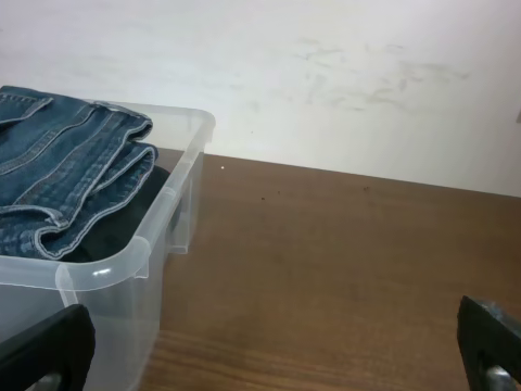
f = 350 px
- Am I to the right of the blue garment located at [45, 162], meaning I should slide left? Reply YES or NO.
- YES
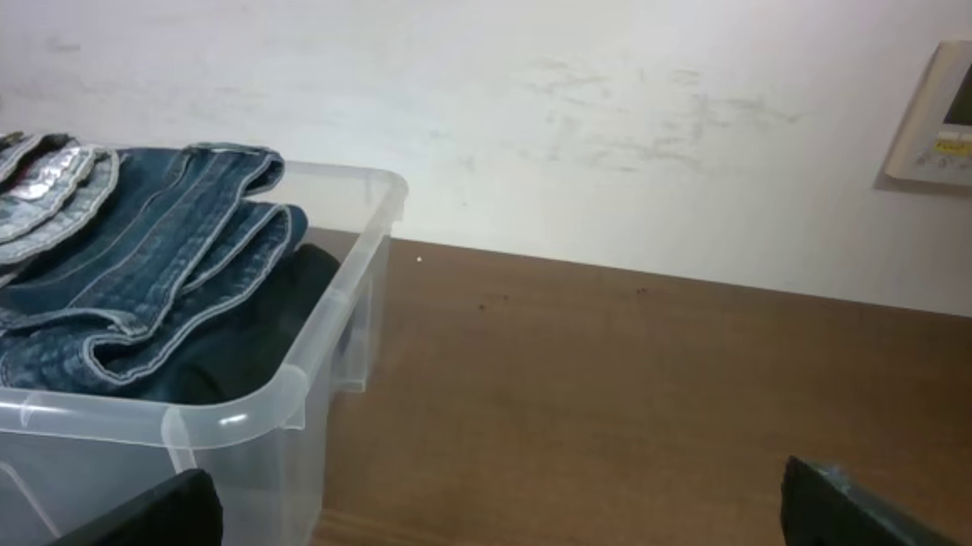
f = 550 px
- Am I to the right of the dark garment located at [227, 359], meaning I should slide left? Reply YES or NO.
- YES
